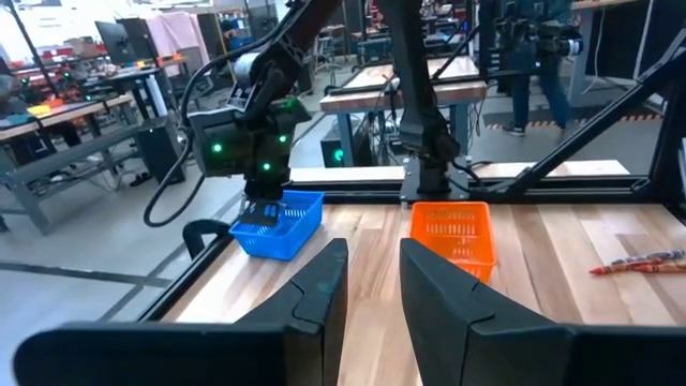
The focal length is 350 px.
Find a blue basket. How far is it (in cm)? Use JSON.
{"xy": [268, 241], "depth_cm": 55.1}
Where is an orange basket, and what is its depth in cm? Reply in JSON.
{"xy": [451, 224], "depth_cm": 55.8}
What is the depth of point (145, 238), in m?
2.510
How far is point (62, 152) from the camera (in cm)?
289.8
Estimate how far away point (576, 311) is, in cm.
40.2
